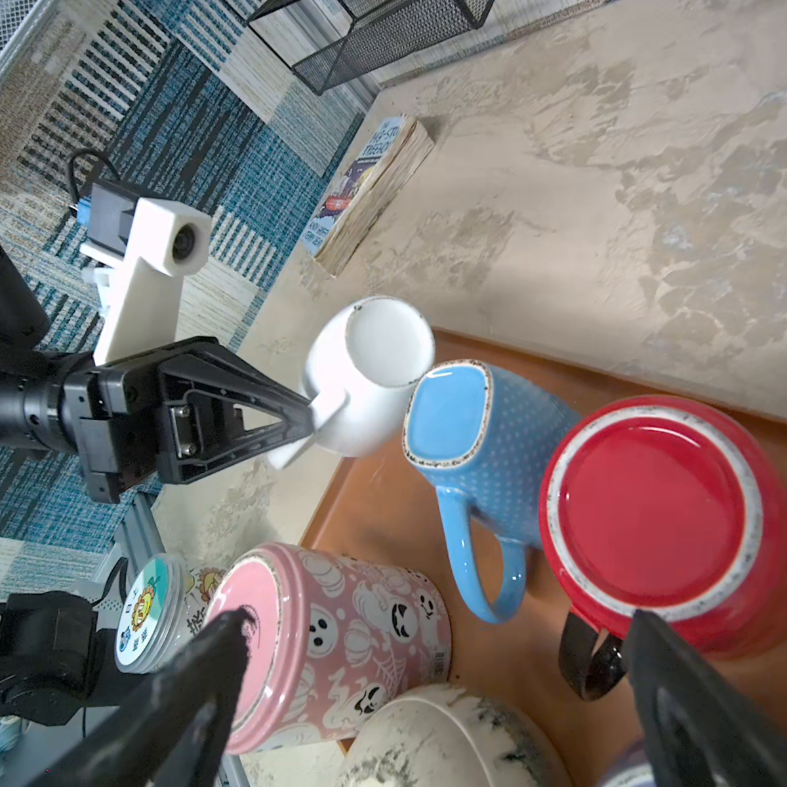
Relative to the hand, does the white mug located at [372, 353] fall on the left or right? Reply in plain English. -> Left, no doubt.
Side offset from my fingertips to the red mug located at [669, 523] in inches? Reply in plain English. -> 3.2 inches right.
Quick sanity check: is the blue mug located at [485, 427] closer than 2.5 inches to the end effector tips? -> no
